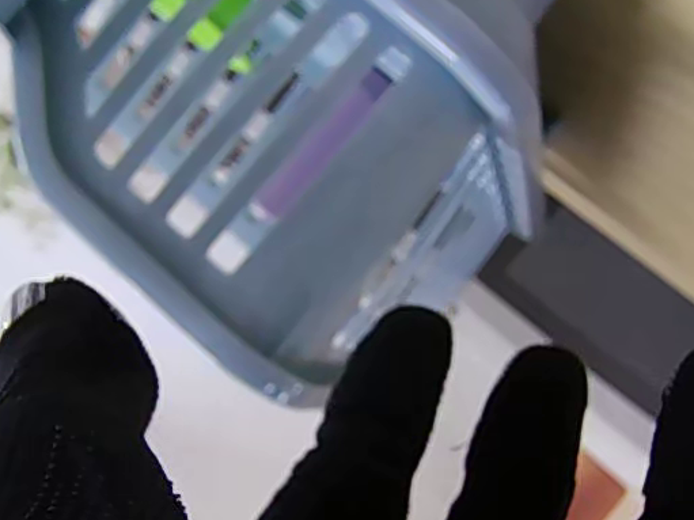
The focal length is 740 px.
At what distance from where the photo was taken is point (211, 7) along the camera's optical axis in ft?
0.94

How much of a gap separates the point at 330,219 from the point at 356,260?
18 millimetres

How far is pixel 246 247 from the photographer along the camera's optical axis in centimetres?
26.7

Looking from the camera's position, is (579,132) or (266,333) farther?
(579,132)

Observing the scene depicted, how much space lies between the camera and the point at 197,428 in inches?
28.92

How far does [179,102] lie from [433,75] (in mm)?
90

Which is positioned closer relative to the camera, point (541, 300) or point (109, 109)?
point (109, 109)

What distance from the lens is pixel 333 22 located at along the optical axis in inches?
10.81

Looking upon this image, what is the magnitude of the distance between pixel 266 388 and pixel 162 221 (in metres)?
0.07

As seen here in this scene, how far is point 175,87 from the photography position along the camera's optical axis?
0.28 meters

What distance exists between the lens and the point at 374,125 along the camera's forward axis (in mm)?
267

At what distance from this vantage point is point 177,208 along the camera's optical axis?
0.904 ft

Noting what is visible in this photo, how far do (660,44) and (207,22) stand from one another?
171 mm

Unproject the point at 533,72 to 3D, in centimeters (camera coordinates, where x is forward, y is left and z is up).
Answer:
(27.0, -6.6, 6.5)

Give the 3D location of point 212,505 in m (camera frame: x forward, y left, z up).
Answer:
(0.709, 0.131, -0.240)

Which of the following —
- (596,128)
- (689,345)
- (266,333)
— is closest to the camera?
(266,333)

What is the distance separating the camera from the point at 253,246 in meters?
0.27

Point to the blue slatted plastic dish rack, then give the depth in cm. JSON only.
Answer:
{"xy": [302, 120], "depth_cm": 27.1}
